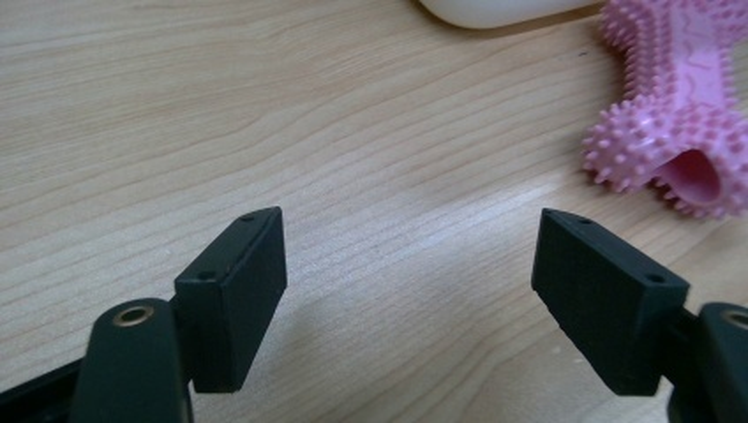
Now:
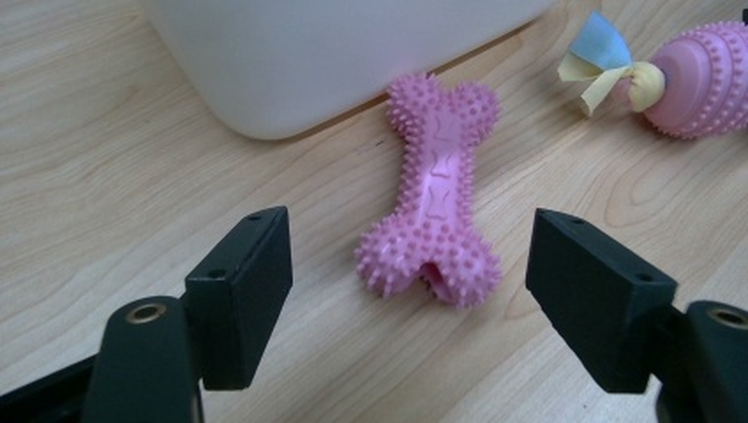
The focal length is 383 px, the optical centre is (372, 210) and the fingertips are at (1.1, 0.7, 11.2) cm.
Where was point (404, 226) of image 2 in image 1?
[660, 107]
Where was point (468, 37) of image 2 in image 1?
out of view
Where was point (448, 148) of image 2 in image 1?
[704, 43]
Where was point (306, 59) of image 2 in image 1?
out of view
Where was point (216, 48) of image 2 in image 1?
out of view
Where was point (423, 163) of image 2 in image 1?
[672, 52]
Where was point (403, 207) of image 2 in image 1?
[652, 91]
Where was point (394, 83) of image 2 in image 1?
out of view
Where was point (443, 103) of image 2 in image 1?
[689, 3]
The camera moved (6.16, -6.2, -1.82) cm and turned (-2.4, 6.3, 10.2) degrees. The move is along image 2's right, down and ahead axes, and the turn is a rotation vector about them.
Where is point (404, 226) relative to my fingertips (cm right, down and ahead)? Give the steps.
Match in image 1: (660, 107)
Lens distortion: small
Corrected for the turn = (660, 107) rotated by (2.4, -6.3, -10.2) degrees = (580, 54)
Disparity in x = 580 - 404 = 176 px
Pixels from centre = 580 - 372 = 208 px
Depth = (focal length * move right - pixels from centre * move ahead) / disparity = (383 * 6.16 - 208 * (-1.82)) / 176 = (2359.28 - (-378.56)) / 176 = 2737.84 / 176 = 15.6 cm
Right of the camera = (x - centre x) * depth / focal length = (404 - 372) * 15.6 / 383 = 1.3 cm
Down from the camera = (y - centre y) * depth / focal length = (226 - 210) * 15.6 / 383 = 0.7 cm
From the fingertips = (right, down, depth) - fingertips = (1.3, 0.7, 15.6) - (1.1, 0.7, 11.2) = (0.2, 0.0, 4.4) cm
Between the fingers? no
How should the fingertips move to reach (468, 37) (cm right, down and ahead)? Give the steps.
Match in image 1: out of view, so can't triangulate
Estimated depth ≈ 21.7 cm
Right of the camera = (x - centre x) * depth / focal length = (468 - 372) * 21.7 / 383 = 5.4 cm
Down from the camera = (y - centre y) * depth / focal length = (37 - 210) * 21.7 / 383 = -9.8 cm
From the fingertips = (right, down, depth) - fingertips = (5.4, -9.8, 21.7) - (1.1, 0.7, 11.2) = (4.3, -10.5, 10.5) cm
Between the fingers? no
